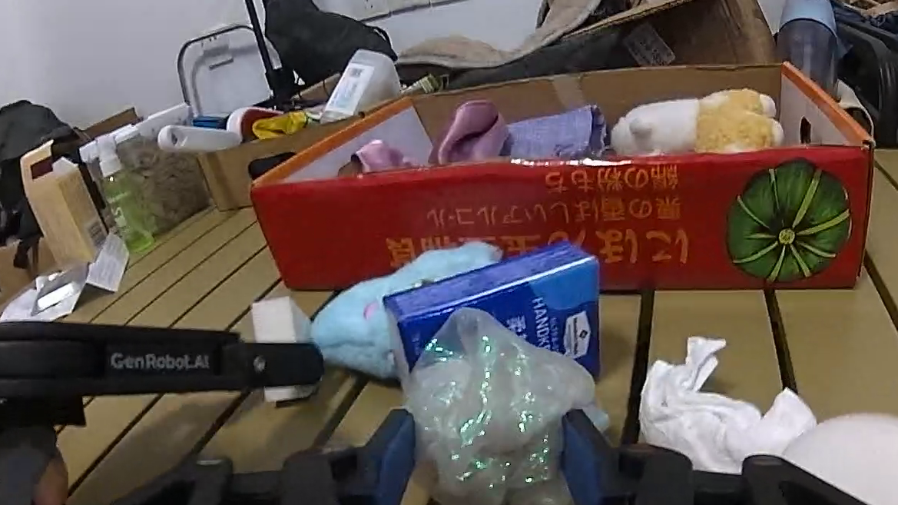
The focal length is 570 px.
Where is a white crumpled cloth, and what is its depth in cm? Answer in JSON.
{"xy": [708, 406], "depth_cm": 16.0}
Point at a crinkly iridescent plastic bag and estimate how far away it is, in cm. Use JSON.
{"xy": [486, 410], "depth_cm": 13.1}
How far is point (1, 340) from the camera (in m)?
0.115
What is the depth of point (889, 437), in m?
0.116
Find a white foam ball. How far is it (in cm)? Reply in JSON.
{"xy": [885, 475], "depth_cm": 10.8}
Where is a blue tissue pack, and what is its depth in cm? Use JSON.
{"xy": [509, 302], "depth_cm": 18.5}
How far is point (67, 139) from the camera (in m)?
1.205
